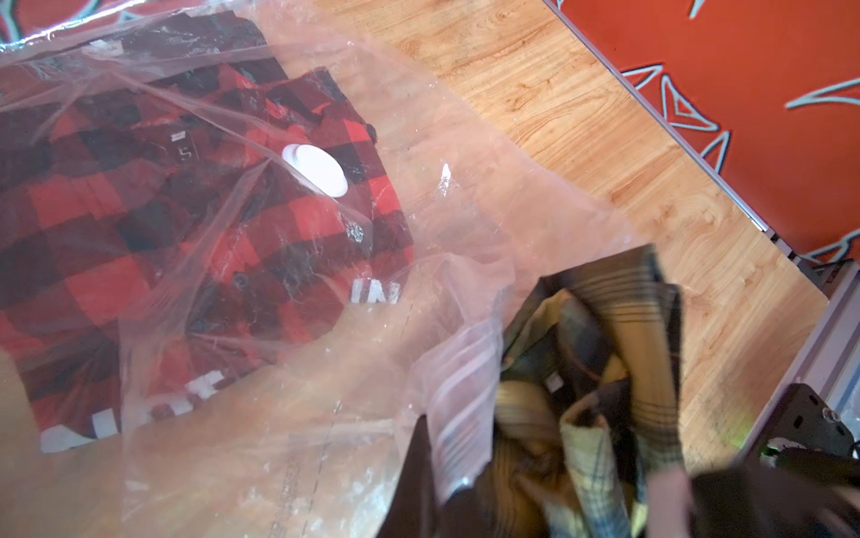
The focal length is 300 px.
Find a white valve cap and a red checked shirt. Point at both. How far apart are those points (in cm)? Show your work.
White valve cap: pixel (329, 184), depth: about 26.7 cm
Red checked shirt: pixel (153, 202), depth: about 22.8 cm
Difference across the image: about 12.3 cm
Depth difference = 26.7 - 22.8 = 3.9 cm
Straight-line distance = sqrt(difference across the image^2 + depth difference^2) = sqrt(12.3^2 + 3.9^2) = 12.9 cm
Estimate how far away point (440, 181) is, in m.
0.330
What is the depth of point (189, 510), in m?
0.224
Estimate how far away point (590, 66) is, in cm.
43.7
